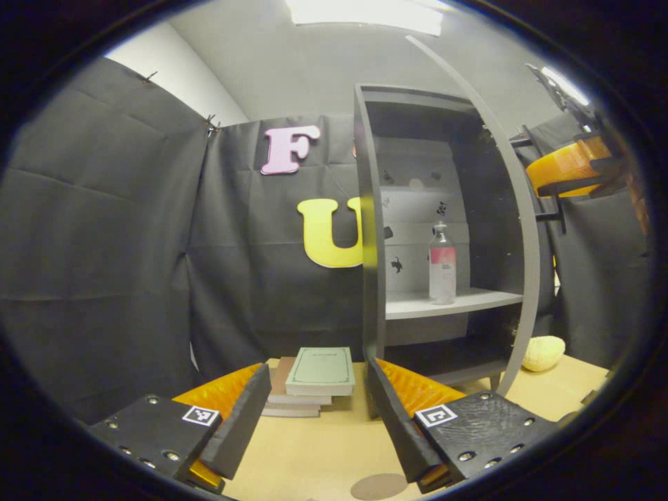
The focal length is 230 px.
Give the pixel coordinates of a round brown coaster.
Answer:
(377, 486)

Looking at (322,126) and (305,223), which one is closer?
(305,223)

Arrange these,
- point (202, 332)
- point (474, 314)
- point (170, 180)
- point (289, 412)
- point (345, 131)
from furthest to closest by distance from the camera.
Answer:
point (345, 131) > point (202, 332) > point (170, 180) > point (474, 314) > point (289, 412)

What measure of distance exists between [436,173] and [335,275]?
0.619 metres

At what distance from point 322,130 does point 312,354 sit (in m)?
1.191

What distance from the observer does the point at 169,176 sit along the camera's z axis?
752 millimetres

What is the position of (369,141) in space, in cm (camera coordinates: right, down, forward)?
(8.1, -26.8, 42.7)

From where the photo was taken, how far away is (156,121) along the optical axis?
58.7 cm

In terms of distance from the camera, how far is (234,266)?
905 millimetres

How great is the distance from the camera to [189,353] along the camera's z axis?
76.7cm

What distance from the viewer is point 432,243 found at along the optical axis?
0.488 meters

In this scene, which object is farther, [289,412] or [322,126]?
[322,126]

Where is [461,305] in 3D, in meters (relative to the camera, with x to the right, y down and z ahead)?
(0.280, 0.133, 0.415)

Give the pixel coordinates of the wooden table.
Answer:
[305, 453]

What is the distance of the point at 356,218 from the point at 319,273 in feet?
1.008

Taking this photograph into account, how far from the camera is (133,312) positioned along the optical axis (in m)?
0.522

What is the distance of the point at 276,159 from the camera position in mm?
995

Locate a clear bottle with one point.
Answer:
[442,265]

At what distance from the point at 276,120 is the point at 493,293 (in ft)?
4.527

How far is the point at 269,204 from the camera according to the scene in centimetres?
95.6

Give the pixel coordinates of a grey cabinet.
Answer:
(370, 229)
